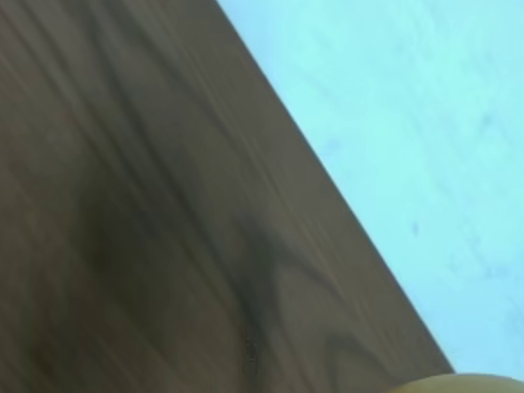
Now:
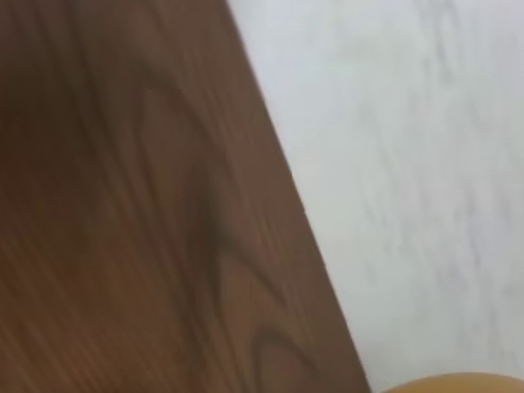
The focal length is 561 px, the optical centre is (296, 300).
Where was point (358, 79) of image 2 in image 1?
[502, 296]
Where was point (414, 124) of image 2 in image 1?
out of view
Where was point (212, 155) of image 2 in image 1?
[388, 380]
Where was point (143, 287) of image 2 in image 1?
out of view
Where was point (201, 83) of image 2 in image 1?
[370, 325]
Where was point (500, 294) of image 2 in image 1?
out of view
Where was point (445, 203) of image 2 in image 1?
out of view
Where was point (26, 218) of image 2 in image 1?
out of view
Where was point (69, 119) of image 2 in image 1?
out of view
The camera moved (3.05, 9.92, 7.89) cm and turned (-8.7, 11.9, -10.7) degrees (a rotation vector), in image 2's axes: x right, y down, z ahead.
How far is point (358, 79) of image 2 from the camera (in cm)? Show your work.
In image 1: (502, 296)
Lens distortion: small
With the camera's turn undone = (502, 296) rotated by (8.7, -11.9, 10.7) degrees = (384, 239)
Disparity in y = 239 - 79 = 160 px
Pixels from centre = 239 - 300 = -61 px
Depth = (focal length * move down - pixels from centre * move ahead) / disparity = (561 * 9.92 - (-61) * 7.89) / 160 = (5565.12 - (-481.29)) / 160 = 6046.41 / 160 = 37.8 cm
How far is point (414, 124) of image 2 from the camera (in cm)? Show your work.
In image 1: out of view, so can't triangulate
Estimated depth ~ 37.4 cm
